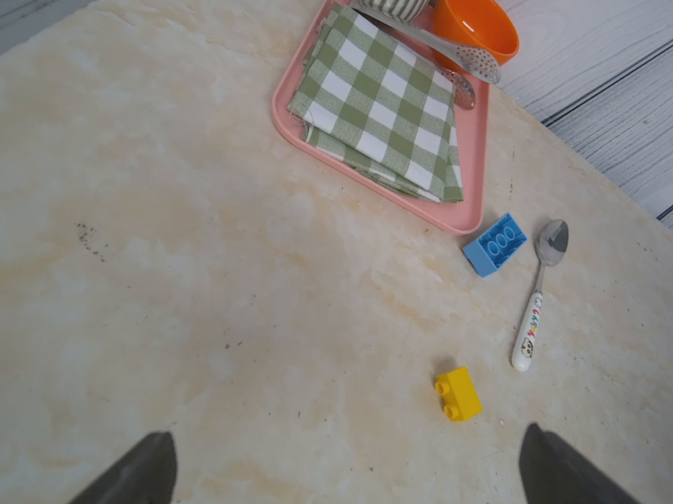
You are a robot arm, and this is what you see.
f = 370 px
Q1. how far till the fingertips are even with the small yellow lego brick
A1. roughly 0.128 m

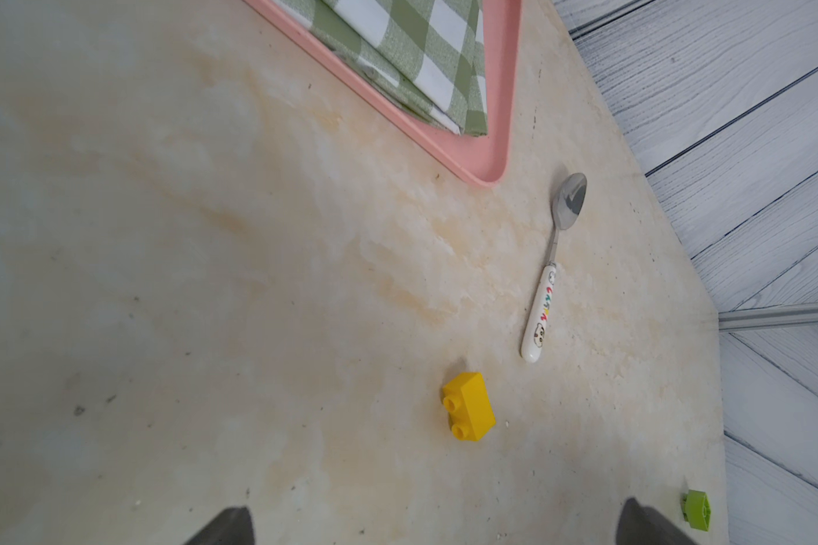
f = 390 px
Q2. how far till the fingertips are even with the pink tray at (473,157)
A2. roughly 0.221 m

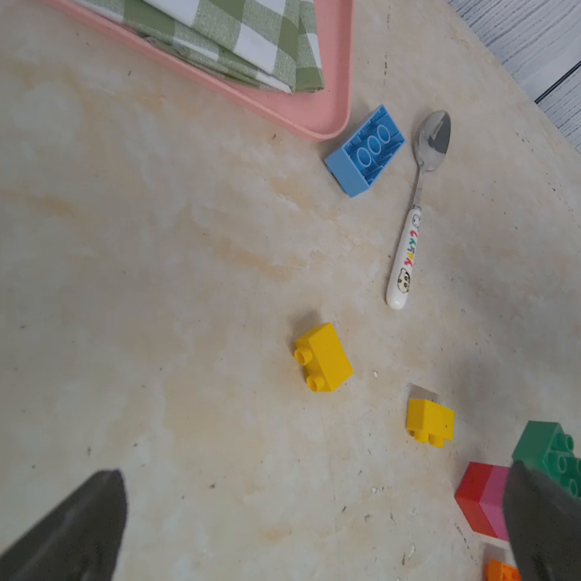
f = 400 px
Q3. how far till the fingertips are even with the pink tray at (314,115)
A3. roughly 0.231 m

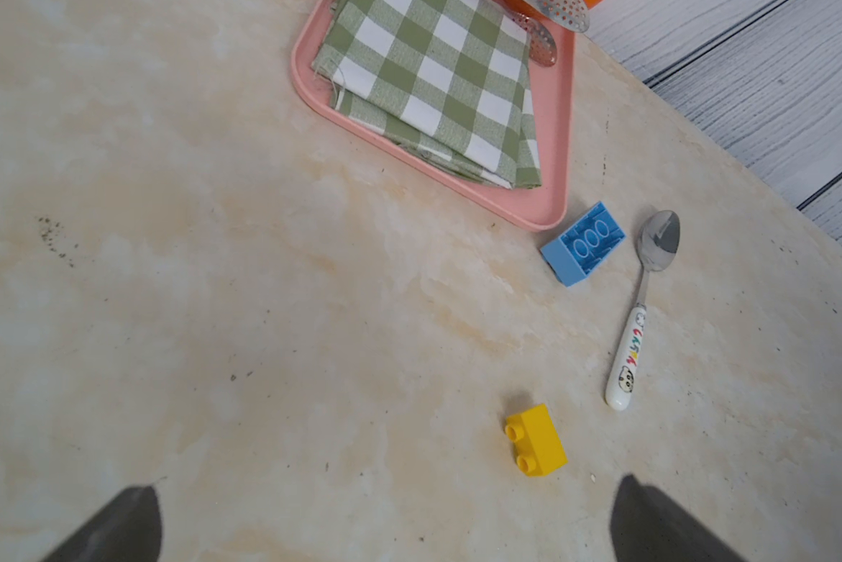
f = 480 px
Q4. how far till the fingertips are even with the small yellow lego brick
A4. roughly 0.131 m

